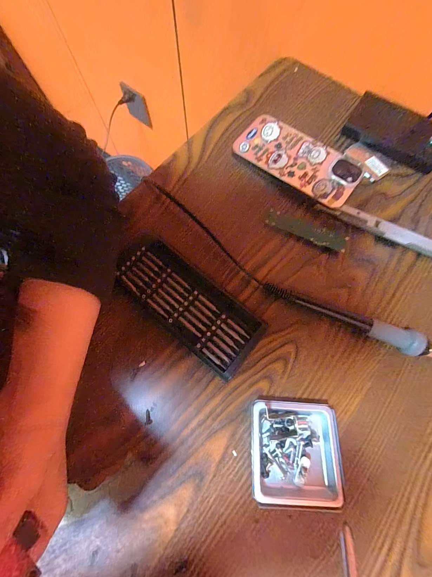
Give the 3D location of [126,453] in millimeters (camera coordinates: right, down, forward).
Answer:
(-76, 140, 194)

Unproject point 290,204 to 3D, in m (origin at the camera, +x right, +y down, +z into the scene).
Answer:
(0.082, -0.092, 0.251)

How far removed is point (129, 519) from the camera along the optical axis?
183 millimetres

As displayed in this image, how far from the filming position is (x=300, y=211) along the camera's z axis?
24.9 centimetres

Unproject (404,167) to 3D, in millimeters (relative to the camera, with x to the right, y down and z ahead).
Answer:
(217, -138, 262)

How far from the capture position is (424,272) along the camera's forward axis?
0.238 meters

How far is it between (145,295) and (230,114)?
0.244m

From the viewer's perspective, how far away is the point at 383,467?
194 millimetres

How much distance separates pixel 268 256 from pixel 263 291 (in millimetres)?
40

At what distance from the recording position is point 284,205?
25.3cm

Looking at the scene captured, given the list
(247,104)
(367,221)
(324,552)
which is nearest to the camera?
(324,552)

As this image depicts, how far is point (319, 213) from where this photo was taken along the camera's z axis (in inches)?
9.64

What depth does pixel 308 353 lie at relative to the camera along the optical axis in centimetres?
21.8

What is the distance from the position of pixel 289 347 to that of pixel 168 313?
0.120 metres

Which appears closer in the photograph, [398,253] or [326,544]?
[326,544]

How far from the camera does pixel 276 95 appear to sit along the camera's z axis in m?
0.281

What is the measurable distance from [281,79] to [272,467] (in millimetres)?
423

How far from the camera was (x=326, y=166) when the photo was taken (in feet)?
0.829

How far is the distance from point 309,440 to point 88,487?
18.5cm

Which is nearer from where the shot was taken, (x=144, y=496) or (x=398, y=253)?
(x=144, y=496)

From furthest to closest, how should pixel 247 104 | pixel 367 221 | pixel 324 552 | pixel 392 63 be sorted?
pixel 392 63 → pixel 247 104 → pixel 367 221 → pixel 324 552

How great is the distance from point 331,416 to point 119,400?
0.185m

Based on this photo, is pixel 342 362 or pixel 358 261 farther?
pixel 358 261
